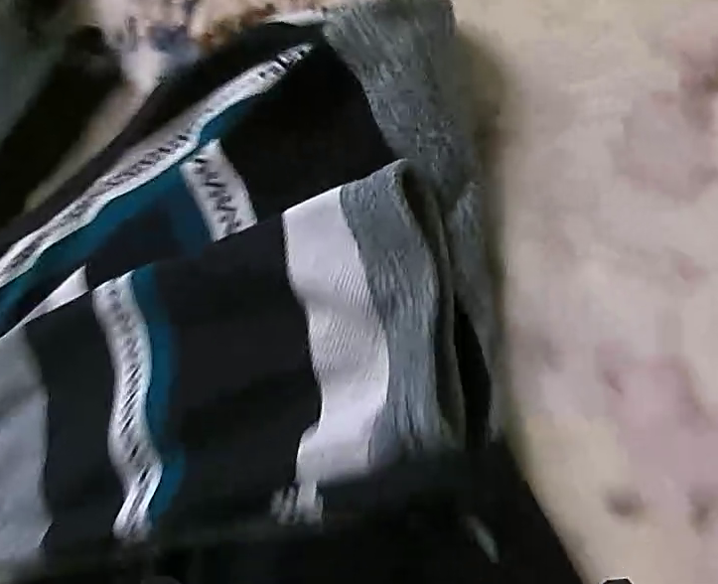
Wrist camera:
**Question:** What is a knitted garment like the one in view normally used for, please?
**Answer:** Wearing to keep warm

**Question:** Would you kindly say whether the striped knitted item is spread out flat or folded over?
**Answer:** It is folded over on itself.

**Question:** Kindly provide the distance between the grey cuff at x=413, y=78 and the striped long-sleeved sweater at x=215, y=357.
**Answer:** 154 millimeters.

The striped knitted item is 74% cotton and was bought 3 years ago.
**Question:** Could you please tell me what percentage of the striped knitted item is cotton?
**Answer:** 74%

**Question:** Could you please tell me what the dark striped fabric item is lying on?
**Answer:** A pale, blotchy patterned cloth

